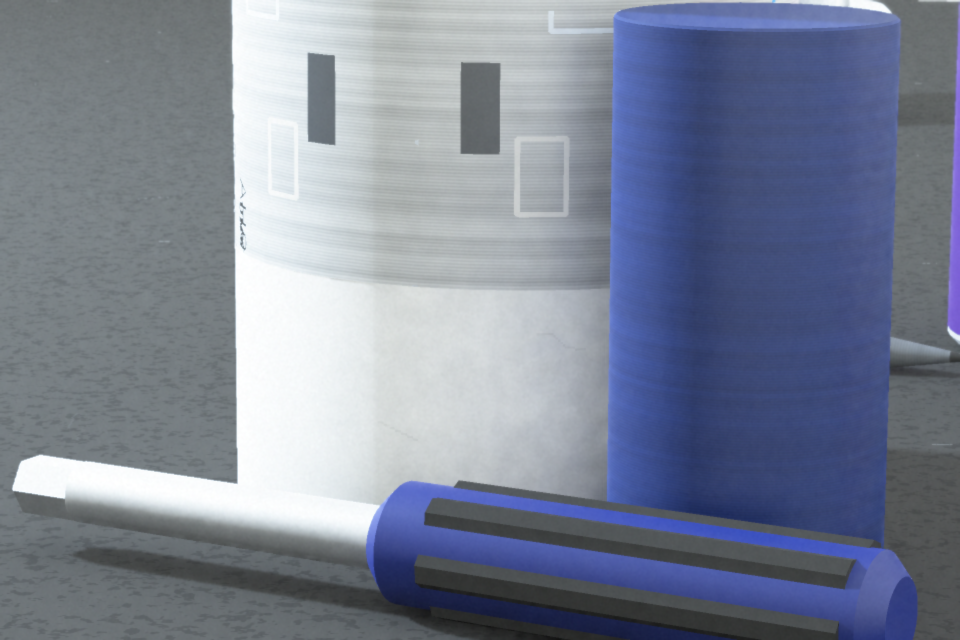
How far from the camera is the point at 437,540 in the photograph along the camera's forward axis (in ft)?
1.33

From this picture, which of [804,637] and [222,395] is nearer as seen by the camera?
[804,637]

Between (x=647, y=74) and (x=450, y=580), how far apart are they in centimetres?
7.3

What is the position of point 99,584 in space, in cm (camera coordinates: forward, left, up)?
(43.0, 5.4, -3.8)

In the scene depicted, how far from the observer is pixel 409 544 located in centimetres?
40.8

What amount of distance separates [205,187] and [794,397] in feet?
1.35

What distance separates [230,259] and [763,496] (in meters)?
0.30

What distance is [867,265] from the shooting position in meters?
0.41

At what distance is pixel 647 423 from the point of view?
0.41 meters

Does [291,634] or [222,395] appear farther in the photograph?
[222,395]

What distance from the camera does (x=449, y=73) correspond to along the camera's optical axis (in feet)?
1.42

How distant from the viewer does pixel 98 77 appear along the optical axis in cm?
104.4

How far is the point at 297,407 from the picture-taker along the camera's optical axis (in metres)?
0.46

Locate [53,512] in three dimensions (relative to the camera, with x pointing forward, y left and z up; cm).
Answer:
(44.4, 6.3, -2.8)

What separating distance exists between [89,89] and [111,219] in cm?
27.2

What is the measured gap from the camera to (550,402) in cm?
44.0

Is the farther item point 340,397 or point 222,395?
point 222,395
